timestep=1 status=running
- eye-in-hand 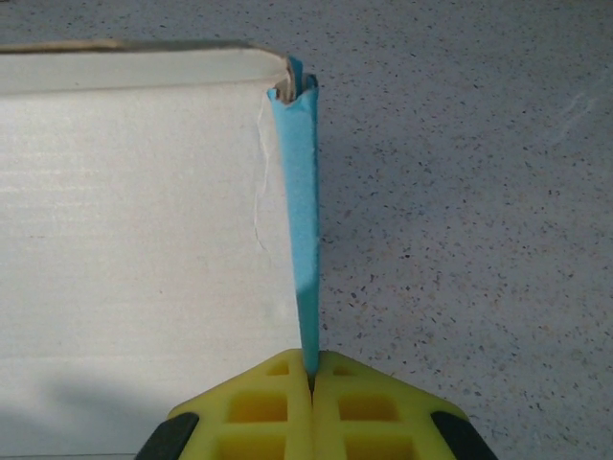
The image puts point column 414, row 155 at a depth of 26.2cm.
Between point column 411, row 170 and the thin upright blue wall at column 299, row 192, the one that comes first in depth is the thin upright blue wall at column 299, row 192.
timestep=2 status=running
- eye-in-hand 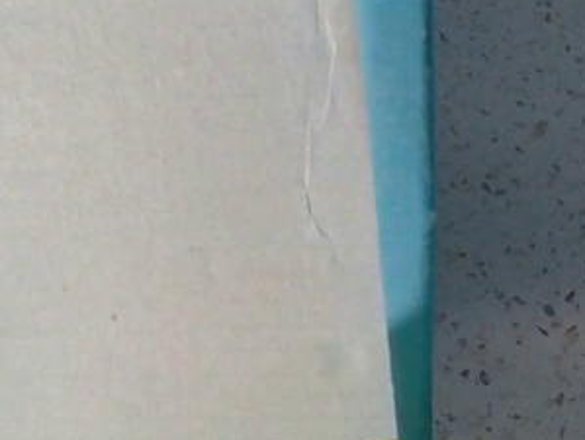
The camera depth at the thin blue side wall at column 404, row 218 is 6.4cm.
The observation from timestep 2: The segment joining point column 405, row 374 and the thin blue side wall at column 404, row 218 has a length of 1.5cm.
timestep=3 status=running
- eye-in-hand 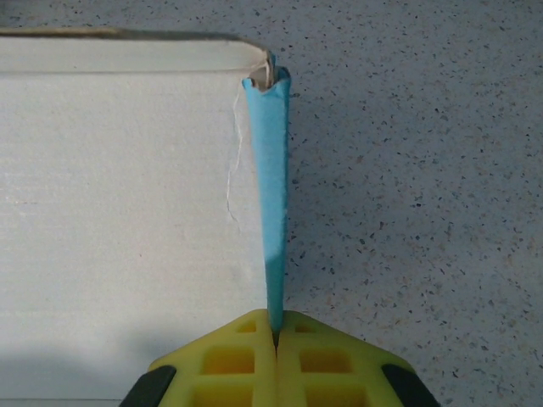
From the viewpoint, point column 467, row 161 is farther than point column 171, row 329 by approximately 9.2cm.
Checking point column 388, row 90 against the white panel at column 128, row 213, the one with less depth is the white panel at column 128, row 213.
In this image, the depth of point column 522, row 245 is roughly 19.4cm.
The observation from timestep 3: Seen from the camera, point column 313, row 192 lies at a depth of 19.3cm.
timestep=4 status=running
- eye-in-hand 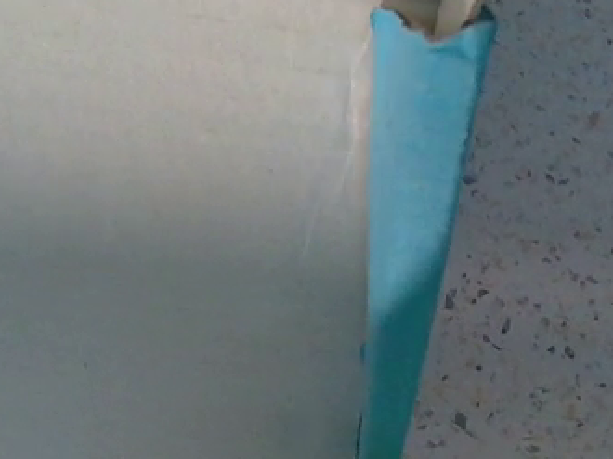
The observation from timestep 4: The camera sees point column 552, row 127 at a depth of 21.1cm.
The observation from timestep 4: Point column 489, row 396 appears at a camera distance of 18.0cm.
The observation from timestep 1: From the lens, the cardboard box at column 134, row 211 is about 10.0cm away.
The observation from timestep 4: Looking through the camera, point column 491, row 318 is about 18.8cm away.
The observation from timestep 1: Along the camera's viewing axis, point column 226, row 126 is 9.0cm out.
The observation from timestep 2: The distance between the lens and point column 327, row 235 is 9.9cm.
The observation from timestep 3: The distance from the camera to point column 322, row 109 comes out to 21.3cm.
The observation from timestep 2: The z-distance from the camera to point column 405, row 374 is 6.9cm.
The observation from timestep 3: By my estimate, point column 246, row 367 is 7.2cm from the camera.
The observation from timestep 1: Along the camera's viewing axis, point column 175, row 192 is 9.8cm out.
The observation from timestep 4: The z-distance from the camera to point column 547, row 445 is 17.6cm.
